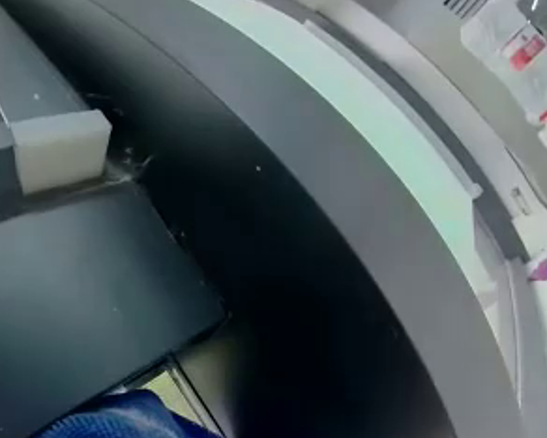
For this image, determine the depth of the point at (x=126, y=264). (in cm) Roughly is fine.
8 cm

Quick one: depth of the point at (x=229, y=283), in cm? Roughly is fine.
9 cm

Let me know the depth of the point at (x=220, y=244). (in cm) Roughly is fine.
9 cm

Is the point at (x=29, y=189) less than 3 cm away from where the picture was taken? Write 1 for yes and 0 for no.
0

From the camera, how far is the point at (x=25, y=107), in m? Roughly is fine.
0.08 m

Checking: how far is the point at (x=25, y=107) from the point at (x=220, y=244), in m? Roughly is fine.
0.09 m

